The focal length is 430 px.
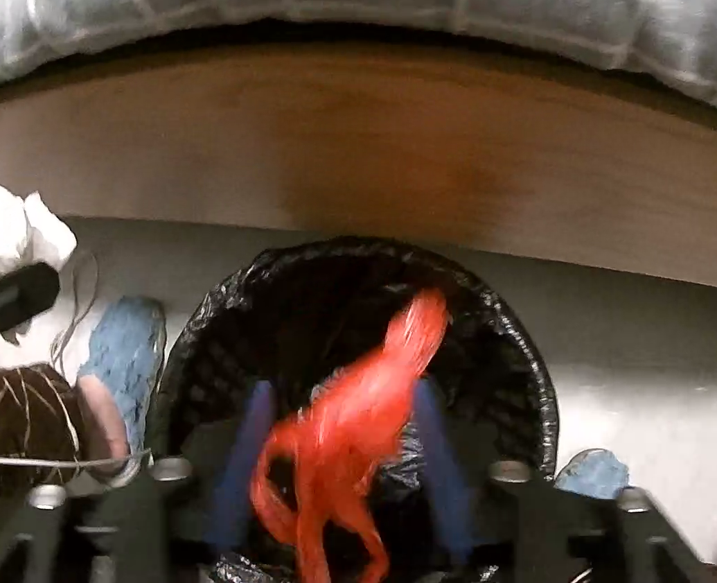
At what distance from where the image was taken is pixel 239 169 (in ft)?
0.76

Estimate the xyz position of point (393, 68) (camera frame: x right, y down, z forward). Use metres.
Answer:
(0.014, -0.082, 0.142)

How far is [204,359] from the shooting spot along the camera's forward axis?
302 mm

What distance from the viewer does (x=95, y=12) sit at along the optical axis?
0.323ft

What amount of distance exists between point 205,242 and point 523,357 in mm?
477

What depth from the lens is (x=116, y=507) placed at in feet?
0.21

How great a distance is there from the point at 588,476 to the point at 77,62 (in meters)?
0.60

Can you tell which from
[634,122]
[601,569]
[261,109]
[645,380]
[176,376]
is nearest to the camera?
[601,569]

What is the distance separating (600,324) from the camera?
1.692 feet

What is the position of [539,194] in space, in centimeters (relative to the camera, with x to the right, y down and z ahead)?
(9.6, -5.1, 20.9)

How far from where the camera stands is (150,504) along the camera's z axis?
65 millimetres

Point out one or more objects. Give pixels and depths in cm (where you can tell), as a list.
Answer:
- bin (529,373): 26.3 cm
- red plastic bag (355,422)

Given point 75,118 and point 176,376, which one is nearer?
point 75,118

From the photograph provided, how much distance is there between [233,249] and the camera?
58.2 cm

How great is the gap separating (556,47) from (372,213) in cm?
17.5

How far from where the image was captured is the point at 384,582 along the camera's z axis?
257mm

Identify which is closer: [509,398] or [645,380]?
[509,398]

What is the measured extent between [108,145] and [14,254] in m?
0.14
